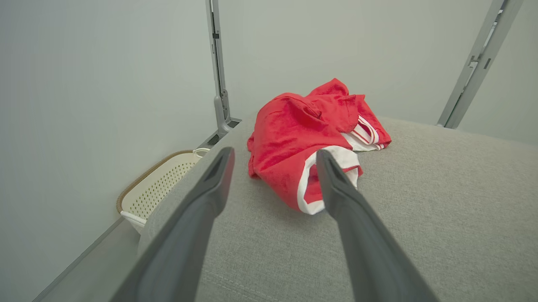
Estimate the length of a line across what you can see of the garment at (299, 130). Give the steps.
Physical size ≈ 17.0 cm
Opposite edges: (266, 104), (359, 176)
Size in pixels = √((359 - 266)² + (176 - 104)²) = 118 px
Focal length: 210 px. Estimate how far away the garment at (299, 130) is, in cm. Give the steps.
Distance = focal length · physical size / size in pixels = 210 · 17.0 / 118 = 30.3 cm
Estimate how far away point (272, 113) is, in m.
0.28
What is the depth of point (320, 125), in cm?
30.2
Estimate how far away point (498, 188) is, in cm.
29.7
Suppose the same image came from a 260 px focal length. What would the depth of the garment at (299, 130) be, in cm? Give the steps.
Distance = focal length · physical size / size in pixels = 260 · 17.0 / 118 = 37.5 cm
